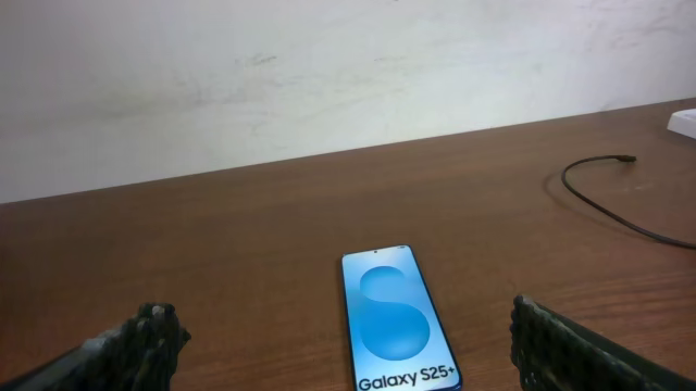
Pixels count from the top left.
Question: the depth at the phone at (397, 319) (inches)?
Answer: 11.7 inches, roughly.

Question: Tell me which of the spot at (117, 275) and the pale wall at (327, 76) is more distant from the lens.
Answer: The pale wall at (327, 76) is further away.

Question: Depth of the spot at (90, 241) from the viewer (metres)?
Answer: It's about 0.472 metres away.

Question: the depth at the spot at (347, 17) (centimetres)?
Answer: 53.3 centimetres or so.

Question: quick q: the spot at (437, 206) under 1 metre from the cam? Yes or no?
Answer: yes

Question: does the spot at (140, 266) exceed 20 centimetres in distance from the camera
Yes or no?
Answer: yes

